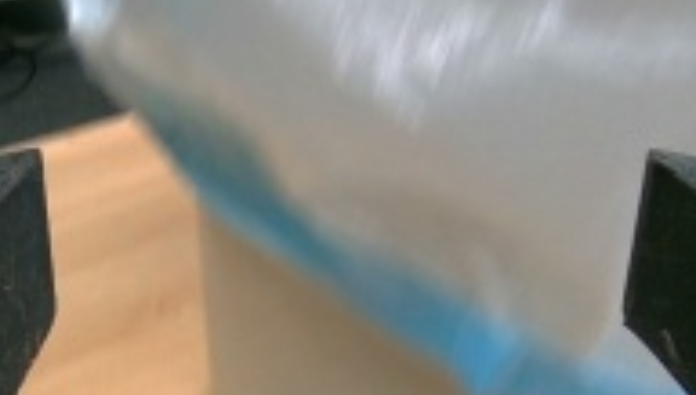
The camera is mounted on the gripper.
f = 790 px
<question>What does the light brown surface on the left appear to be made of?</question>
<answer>It appears to be made of wood or a wood-look material.</answer>
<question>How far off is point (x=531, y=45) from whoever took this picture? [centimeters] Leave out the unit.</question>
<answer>13.0</answer>
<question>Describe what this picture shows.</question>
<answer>A blurry close-up shows a shiny, silvery-grey sheet-like object with a blue edge between two dark gripper fingers, with a light wood-coloured surface below it.</answer>
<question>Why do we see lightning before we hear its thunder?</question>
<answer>Light travels much faster than sound, so the flash reaches us first.</answer>
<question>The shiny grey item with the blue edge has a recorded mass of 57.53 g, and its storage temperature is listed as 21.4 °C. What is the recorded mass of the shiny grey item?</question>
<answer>Its recorded mass is 57.53 g.</answer>
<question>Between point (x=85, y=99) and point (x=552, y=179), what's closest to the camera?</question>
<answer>point (x=552, y=179)</answer>
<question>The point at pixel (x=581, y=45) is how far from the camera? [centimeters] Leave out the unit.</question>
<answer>12.8</answer>
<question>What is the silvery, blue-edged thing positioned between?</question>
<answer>The two dark gripper fingers</answer>
